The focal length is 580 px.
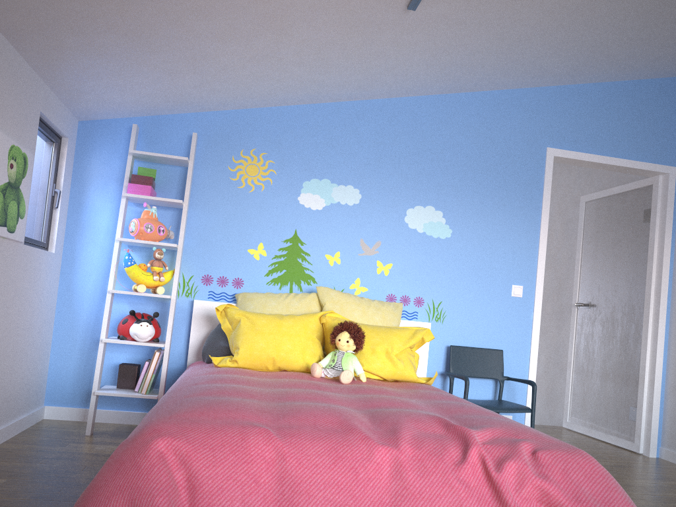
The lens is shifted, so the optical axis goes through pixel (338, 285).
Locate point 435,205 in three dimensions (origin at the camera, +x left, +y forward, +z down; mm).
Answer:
(-667, 4006, -548)

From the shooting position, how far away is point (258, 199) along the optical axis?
3.81 metres

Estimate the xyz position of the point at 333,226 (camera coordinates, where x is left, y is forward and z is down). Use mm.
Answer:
(29, 3886, -392)

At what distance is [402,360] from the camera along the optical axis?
3.19 m

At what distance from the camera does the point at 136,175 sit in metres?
3.48

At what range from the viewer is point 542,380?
593 centimetres

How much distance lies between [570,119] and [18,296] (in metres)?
3.73

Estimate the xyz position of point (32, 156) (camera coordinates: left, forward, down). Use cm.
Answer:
(152, 290, -64)

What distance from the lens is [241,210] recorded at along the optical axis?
12.4 feet

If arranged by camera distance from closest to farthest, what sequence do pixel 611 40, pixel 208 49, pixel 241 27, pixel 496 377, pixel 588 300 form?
pixel 241 27
pixel 208 49
pixel 611 40
pixel 496 377
pixel 588 300

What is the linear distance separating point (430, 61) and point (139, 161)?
1891 mm

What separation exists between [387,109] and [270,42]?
4.20 feet

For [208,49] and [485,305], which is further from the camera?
[485,305]

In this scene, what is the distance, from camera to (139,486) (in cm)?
153

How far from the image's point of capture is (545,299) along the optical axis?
604 centimetres

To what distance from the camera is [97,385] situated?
10.8 feet

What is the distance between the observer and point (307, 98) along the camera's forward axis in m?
3.78

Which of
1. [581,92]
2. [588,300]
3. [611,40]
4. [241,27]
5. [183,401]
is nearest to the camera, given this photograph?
[183,401]

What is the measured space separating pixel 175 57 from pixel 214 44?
0.74 feet

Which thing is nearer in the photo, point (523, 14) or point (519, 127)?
point (523, 14)

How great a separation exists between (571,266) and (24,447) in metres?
4.79

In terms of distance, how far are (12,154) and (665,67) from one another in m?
4.15

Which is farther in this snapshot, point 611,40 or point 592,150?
point 592,150
